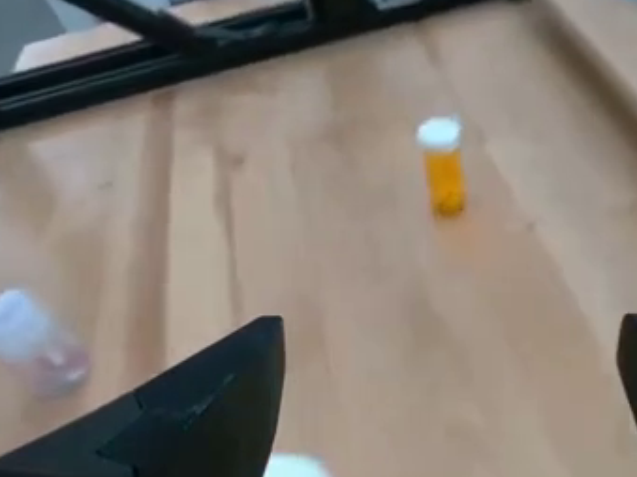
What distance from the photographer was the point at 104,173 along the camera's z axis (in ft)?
1.71

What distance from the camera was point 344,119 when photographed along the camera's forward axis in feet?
1.63

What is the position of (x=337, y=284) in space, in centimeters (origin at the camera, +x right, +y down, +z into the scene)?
(1.3, 2.8, 37.4)

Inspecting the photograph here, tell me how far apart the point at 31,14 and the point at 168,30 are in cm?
303.5

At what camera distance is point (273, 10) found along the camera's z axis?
0.61m

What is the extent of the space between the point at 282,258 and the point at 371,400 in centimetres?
12.4

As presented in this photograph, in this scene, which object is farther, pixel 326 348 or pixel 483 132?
pixel 483 132

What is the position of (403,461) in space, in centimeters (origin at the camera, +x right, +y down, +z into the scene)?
(4.1, 10.6, 28.7)

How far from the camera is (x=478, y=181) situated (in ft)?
1.34

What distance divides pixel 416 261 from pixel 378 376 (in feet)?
0.27

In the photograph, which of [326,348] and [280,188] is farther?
[280,188]

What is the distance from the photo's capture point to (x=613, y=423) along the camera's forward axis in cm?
27.1

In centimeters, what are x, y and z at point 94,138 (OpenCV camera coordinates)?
(-19.5, -8.9, 56.2)

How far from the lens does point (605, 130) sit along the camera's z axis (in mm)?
413

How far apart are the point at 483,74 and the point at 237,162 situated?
21.6 cm

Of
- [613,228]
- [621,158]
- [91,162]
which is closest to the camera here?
[613,228]

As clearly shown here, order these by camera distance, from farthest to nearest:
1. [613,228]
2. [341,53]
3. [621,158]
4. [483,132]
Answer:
[341,53] > [483,132] > [621,158] > [613,228]

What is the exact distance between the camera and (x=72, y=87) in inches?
23.70

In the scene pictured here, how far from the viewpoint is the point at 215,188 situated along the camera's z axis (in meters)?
0.47

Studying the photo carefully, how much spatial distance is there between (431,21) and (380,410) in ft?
1.34

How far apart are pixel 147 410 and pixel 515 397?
25.9cm

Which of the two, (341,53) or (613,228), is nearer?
(613,228)

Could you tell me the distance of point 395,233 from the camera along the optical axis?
39.3 cm
